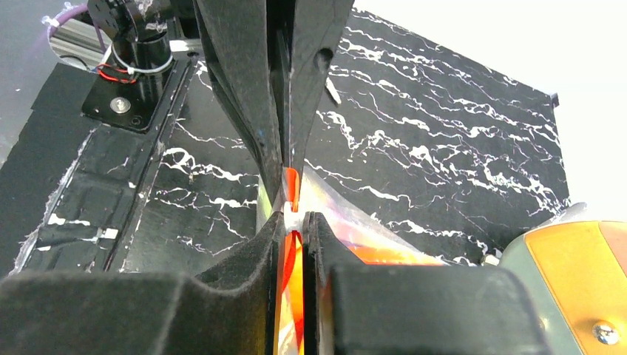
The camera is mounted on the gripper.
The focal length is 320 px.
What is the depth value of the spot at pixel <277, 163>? Roughly 14.4 centimetres.
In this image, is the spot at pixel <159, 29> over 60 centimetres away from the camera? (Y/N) N.
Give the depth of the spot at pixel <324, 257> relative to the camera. Roughly 8.9 centimetres.
